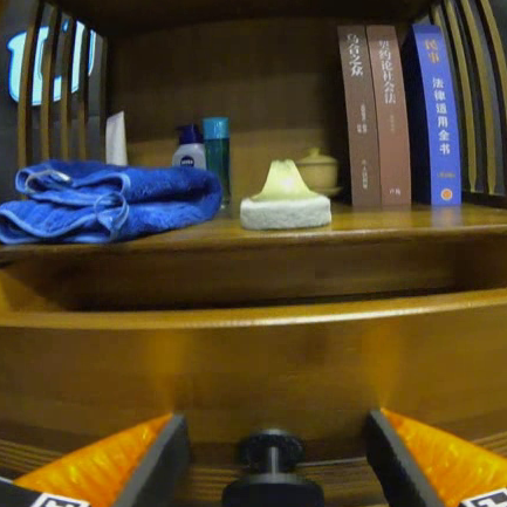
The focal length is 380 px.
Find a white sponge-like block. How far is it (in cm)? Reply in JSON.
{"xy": [292, 213], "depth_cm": 28.6}
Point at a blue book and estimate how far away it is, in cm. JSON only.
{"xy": [426, 61], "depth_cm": 36.9}
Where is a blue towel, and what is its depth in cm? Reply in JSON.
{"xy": [98, 201], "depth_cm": 26.5}
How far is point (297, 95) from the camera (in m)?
0.562
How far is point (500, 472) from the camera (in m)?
0.080
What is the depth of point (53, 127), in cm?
39.0
